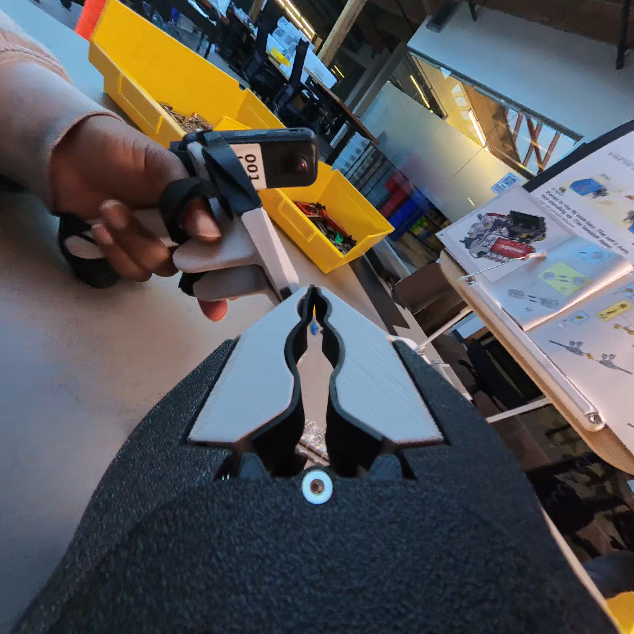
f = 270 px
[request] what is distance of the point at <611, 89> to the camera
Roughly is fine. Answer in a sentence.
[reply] The point at <611, 89> sits about 290 centimetres away.
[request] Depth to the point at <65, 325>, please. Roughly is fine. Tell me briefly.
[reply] Somewhere near 17 centimetres.
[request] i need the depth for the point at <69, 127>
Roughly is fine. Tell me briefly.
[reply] Roughly 16 centimetres.
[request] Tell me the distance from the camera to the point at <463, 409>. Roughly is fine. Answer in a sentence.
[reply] It's about 7 centimetres away.
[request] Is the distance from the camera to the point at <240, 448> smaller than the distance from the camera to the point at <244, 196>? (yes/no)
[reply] Yes.
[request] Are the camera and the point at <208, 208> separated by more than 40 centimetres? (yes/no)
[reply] No.
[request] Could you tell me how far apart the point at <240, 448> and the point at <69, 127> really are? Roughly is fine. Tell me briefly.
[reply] approx 21 centimetres
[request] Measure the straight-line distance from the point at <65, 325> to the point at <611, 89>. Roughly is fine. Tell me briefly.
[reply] Best guess: 499 centimetres.
